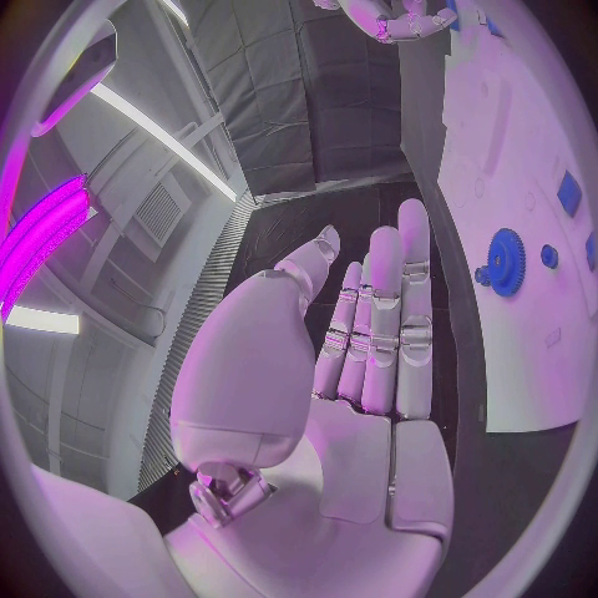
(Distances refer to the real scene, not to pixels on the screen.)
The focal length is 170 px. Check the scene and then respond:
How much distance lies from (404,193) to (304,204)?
2.255ft

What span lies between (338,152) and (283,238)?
606 millimetres

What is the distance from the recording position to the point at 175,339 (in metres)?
1.122

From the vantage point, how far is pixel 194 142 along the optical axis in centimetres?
133.3

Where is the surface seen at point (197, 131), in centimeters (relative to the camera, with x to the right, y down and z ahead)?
(-118.3, -154.1, 133.1)

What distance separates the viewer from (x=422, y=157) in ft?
1.022

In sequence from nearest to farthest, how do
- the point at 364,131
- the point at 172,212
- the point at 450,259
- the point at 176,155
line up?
1. the point at 450,259
2. the point at 364,131
3. the point at 176,155
4. the point at 172,212

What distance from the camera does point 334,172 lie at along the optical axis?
1.070 metres

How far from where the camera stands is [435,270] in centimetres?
66.6

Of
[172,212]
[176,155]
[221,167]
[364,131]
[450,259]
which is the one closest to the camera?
[450,259]

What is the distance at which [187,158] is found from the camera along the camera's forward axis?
1.054 meters

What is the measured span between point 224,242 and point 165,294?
76.0cm

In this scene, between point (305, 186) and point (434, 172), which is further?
point (305, 186)

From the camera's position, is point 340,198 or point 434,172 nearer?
point 434,172

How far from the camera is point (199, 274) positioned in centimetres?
131.0

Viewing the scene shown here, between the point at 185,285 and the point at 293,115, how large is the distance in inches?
56.46

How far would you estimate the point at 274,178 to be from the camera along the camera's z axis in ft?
3.831

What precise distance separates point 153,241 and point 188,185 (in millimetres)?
749

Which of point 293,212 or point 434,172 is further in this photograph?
point 293,212

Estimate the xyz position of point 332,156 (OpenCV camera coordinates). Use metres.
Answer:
(0.206, -0.791, 0.985)

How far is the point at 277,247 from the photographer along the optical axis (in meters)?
1.056

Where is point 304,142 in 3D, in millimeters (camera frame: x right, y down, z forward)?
(19, -835, 929)

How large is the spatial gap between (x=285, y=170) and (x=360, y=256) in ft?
2.548
